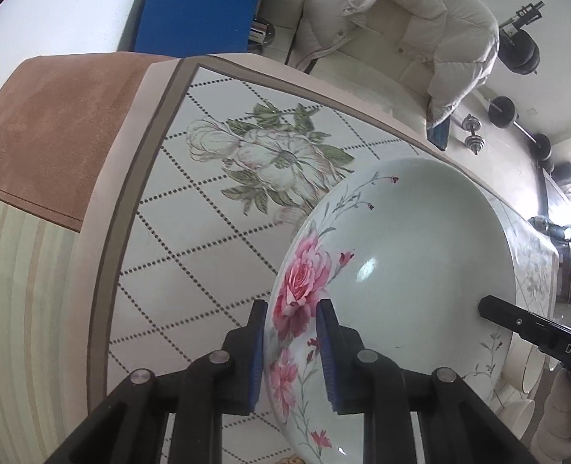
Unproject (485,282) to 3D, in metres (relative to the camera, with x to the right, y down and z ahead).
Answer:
(0.137, 0.034, 0.138)

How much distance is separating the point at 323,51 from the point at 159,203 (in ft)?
2.262

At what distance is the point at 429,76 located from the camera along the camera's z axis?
61.8cm

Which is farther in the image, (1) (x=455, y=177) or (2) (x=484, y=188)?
(2) (x=484, y=188)

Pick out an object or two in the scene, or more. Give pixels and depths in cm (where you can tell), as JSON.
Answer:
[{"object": "white jacket", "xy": [400, 21]}, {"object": "tablecloth", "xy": [203, 255], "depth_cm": 21.9}]

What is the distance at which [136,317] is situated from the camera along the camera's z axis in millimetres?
196

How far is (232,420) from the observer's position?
0.652 ft

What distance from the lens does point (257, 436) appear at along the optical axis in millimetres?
200

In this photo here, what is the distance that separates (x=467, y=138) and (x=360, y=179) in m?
1.702

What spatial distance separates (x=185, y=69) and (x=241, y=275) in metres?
0.224

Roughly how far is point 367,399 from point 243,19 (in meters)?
0.722

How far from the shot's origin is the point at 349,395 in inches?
2.41

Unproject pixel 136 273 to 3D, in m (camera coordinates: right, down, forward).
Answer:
(-0.131, 0.036, 0.202)

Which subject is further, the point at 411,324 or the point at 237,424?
the point at 237,424

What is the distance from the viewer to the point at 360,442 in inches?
4.48

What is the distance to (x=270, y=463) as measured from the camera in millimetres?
197

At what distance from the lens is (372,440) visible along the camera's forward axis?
43 millimetres

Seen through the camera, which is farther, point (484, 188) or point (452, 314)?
point (484, 188)
